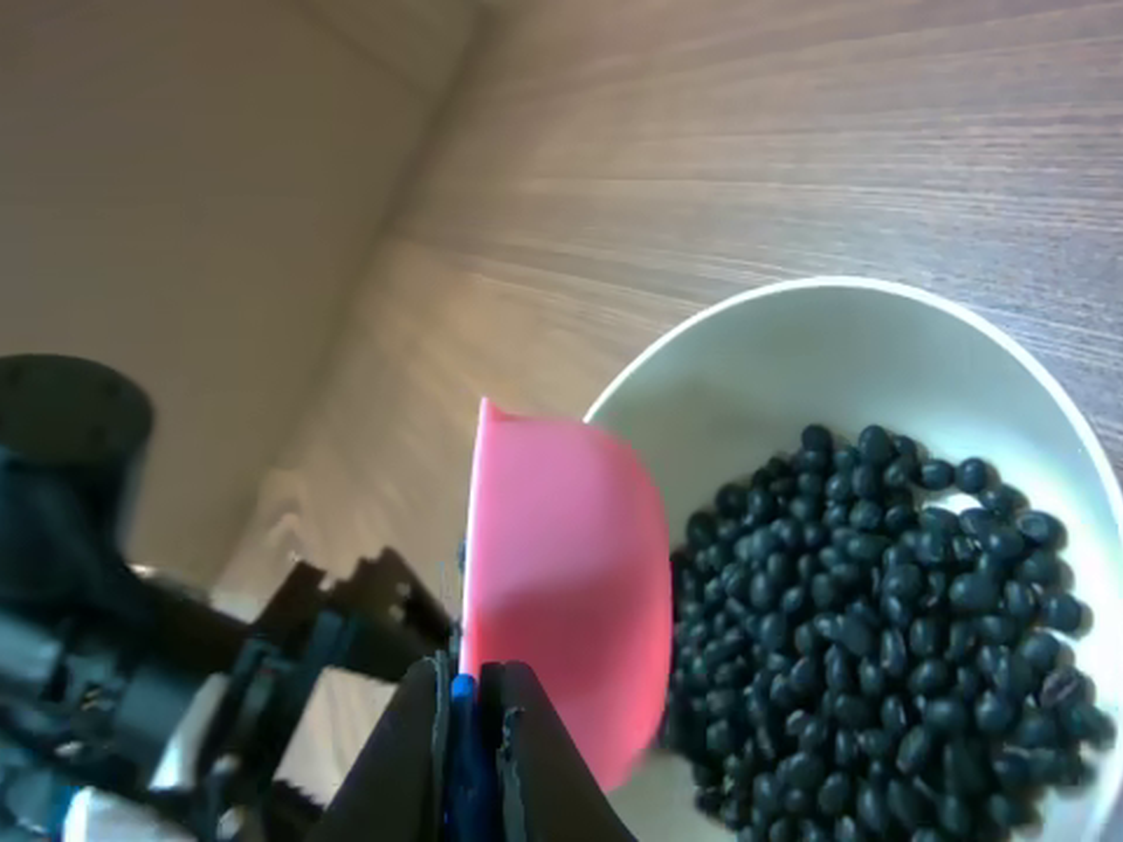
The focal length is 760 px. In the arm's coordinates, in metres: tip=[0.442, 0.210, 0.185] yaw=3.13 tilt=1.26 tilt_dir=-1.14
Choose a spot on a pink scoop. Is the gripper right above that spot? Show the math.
Pink scoop: pixel (567, 597)
Going straight down, the gripper lands at: (1005, 807)
Offset right in the image: about -0.001 m
Offset up in the image: about 0.018 m
Image right, in the arm's axes = (cos(yaw), sin(yaw)) = (cos(3.13), sin(3.13)) = (-1.000, 0.012)
Image up, in the arm's axes = (-sin(yaw), cos(yaw)) = (-0.012, -1.000)
Move = offset right * image right + offset up * image up = -0.001 * (-1.000, 0.012) + 0.018 * (-0.012, -1.000) = (0.001, -0.018) m
Target = tip + move = (0.442, 0.210) + (0.001, -0.018) = (0.443, 0.192) m
Length of the move = sqrt(0.001^2 + (-0.018)^2) = 0.018 m
Lined up (within 0.02 m)? 0.018 < 0.02, so yes
